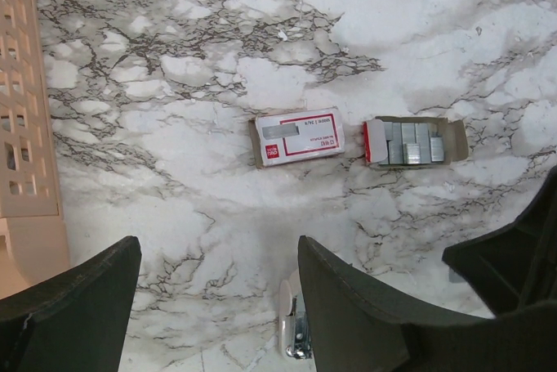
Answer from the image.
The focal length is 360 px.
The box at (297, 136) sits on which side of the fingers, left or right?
Right for the box at (297, 136).
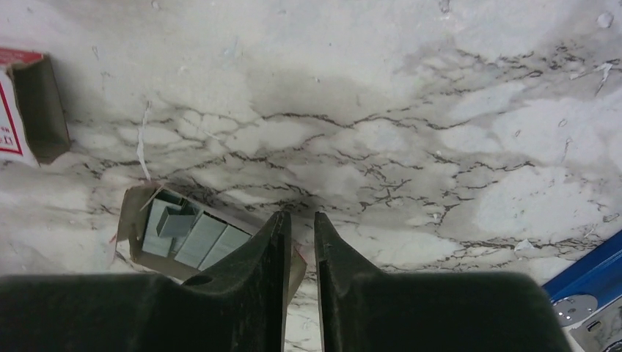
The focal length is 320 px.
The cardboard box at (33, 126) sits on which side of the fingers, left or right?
Left for the cardboard box at (33, 126).
